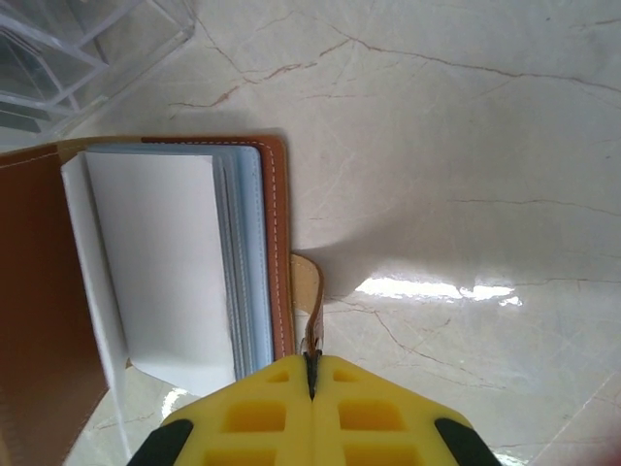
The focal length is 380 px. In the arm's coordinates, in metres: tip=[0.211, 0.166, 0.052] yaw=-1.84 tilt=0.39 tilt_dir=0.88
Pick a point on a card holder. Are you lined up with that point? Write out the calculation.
Card holder: at (45, 291)
Spot straight below the gripper: (356, 298)
Offset right in the image ≈ -0.086 m
Offset up in the image ≈ 0.011 m
Image right, in the arm's axes = (cos(yaw), sin(yaw)) = (cos(-1.84), sin(-1.84)) = (-0.266, -0.964)
Image up, in the arm's axes = (-sin(yaw), cos(yaw)) = (0.964, -0.266)
Move = offset right × image right + offset up × image up = -0.086 × (-0.266, -0.964) + 0.011 × (0.964, -0.266) = (0.033, 0.080) m
Goal = tip + move = (0.211, 0.166) + (0.033, 0.080) = (0.244, 0.246) m
Length of the move = √(0.033² + 0.080²) = 0.087 m
Lined up (within 0.02 m)? 0.087 ≥ 0.02, so no
